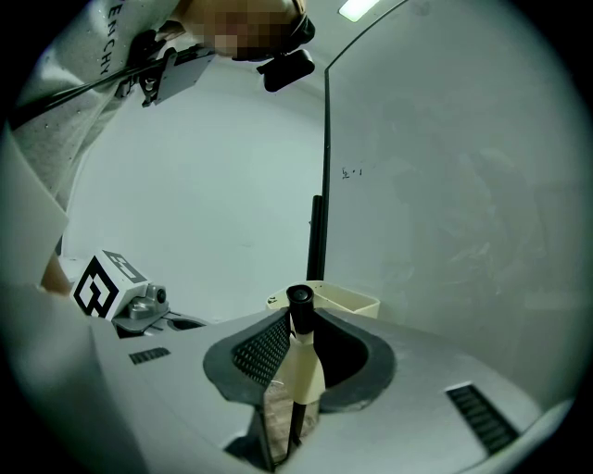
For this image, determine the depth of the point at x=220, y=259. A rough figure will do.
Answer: 102cm
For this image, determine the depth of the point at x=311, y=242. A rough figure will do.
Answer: 29cm
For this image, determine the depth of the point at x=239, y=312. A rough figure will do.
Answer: 108cm
